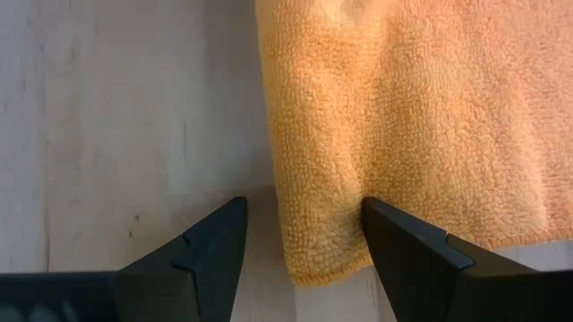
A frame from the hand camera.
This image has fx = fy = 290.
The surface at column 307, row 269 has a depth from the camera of 9.8 cm.
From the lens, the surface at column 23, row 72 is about 10.7 cm away.
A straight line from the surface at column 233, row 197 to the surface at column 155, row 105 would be 4.5 cm long.
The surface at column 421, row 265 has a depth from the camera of 7.2 cm.
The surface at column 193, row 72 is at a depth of 11.1 cm.
